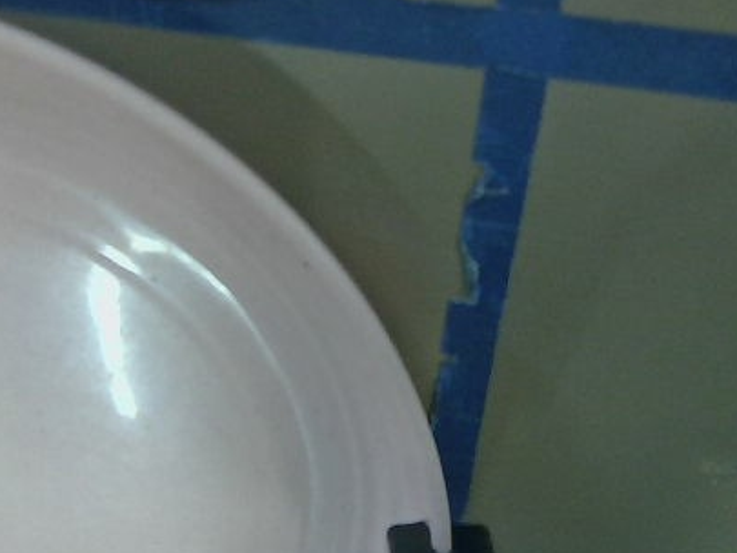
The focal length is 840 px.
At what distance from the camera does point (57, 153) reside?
14.2 cm

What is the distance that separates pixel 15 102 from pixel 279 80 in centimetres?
4.3

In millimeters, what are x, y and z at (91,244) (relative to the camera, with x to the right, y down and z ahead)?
(-49, -6, 150)

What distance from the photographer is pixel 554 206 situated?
142mm

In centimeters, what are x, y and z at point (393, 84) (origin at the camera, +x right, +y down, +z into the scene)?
(0.4, -3.1, 13.7)

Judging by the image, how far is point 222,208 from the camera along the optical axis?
143 millimetres

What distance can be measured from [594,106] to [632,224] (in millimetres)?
22

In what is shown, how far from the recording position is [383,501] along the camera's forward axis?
0.533 ft

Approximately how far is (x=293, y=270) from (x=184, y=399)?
3.5 cm

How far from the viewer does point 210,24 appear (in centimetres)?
13.7

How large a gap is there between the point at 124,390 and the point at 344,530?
0.05 meters

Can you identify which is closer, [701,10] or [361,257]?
[701,10]

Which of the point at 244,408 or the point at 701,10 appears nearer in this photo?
the point at 701,10

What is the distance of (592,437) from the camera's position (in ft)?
0.53

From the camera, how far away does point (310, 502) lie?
0.541ft

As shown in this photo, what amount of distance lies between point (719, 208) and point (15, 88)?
0.12 metres

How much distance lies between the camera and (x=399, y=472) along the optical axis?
160 millimetres

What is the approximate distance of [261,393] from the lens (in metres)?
0.16

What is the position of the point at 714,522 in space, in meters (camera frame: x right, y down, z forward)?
(0.068, 0.048, 0.165)

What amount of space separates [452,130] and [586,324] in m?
0.04

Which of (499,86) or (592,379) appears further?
(592,379)
